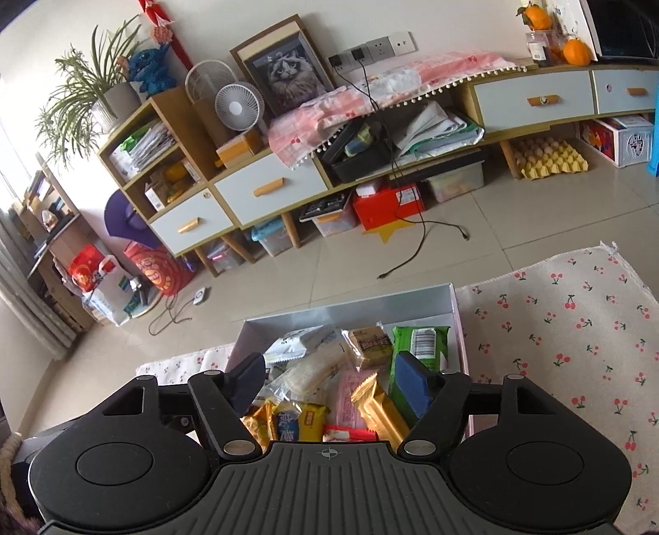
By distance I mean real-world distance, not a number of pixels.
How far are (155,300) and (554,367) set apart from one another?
169.7cm

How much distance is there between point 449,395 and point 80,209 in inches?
82.58

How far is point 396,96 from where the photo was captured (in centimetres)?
74.4

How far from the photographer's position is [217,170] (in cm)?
101.0

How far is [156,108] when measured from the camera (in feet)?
2.540

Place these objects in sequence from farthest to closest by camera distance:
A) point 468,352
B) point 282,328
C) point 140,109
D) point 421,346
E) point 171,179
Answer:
point 171,179 → point 140,109 → point 282,328 → point 468,352 → point 421,346

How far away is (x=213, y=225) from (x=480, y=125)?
99.2cm

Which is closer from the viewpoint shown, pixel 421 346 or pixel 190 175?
pixel 421 346

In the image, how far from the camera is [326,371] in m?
0.276

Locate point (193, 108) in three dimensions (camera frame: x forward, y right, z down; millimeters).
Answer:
(936, -515, -658)

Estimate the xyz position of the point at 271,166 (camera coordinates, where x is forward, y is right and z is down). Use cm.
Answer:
(92.2, -19.0, -37.5)

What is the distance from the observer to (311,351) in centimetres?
29.2

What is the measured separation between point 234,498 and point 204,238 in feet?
4.033

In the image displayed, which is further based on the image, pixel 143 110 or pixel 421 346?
pixel 143 110

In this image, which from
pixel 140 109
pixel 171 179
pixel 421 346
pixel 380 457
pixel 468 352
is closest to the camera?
pixel 380 457

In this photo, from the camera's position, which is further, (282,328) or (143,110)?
(143,110)

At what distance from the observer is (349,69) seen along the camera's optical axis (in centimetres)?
88.2

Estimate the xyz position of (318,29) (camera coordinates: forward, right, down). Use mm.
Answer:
(801, -43, -889)

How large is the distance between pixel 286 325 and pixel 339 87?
0.949 meters

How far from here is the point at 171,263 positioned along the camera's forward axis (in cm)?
135.4

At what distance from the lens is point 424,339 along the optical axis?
24.7 cm

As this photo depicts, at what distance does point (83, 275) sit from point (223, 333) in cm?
105.8

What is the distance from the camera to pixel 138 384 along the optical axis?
0.074m
